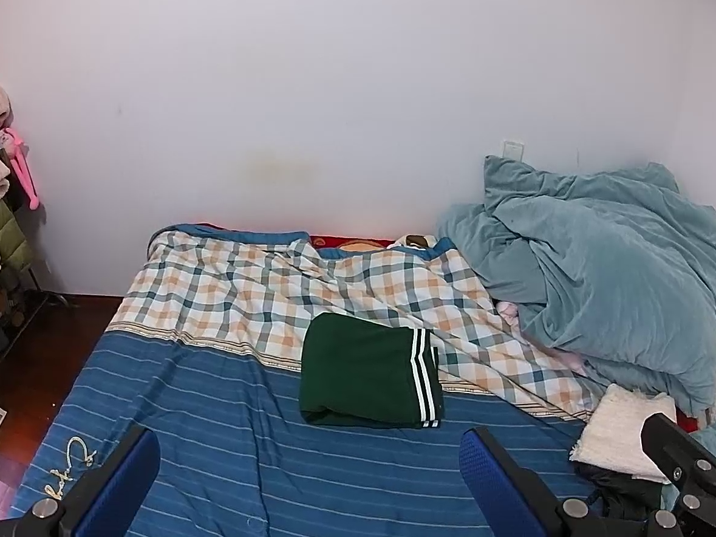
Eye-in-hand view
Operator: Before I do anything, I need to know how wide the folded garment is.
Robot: 31.3 centimetres.
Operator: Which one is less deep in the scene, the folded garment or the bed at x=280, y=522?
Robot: The bed.
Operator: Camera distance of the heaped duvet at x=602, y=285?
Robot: 63.9 centimetres.
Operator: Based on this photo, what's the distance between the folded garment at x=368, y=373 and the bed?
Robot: 37.4 centimetres.
